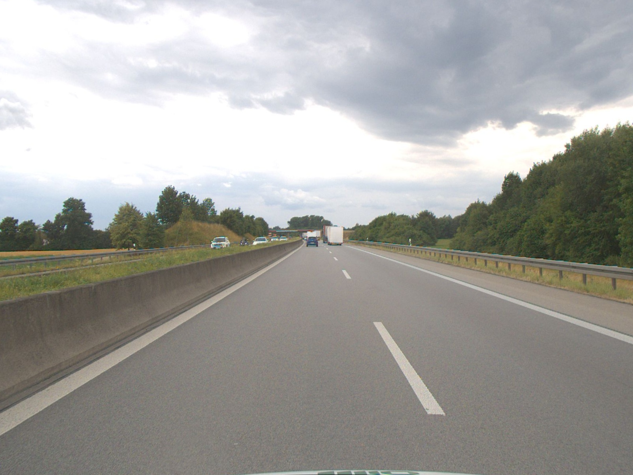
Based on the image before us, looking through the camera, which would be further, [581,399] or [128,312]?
[128,312]

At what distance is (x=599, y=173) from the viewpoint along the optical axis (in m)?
68.3

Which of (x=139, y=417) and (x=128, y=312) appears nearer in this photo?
(x=139, y=417)

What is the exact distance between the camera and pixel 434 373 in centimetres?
710

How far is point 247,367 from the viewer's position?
7411mm

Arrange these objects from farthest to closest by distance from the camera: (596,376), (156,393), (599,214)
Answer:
(599,214) > (596,376) > (156,393)

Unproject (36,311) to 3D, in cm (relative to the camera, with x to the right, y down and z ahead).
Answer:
(-308, 78, 714)

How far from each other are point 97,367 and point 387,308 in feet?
23.7

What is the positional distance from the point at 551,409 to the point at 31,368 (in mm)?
5084

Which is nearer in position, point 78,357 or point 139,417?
point 139,417

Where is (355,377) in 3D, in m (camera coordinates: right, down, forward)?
(0.42, 1.44, 6.89)

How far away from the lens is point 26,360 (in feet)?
21.7

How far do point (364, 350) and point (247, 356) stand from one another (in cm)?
155

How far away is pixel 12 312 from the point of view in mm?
6615

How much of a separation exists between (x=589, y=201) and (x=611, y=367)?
2701 inches

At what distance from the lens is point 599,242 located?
68.7 m

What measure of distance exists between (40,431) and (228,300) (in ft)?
33.3

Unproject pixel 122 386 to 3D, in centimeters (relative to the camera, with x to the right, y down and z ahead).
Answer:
(-195, 144, 650)

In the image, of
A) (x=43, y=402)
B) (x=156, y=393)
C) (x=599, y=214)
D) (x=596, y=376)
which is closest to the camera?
(x=43, y=402)

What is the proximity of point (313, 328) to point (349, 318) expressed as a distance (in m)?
1.44

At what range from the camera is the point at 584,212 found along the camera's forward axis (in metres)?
71.2

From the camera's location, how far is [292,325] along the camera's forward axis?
10.9 m

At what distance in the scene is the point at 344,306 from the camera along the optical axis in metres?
13.8
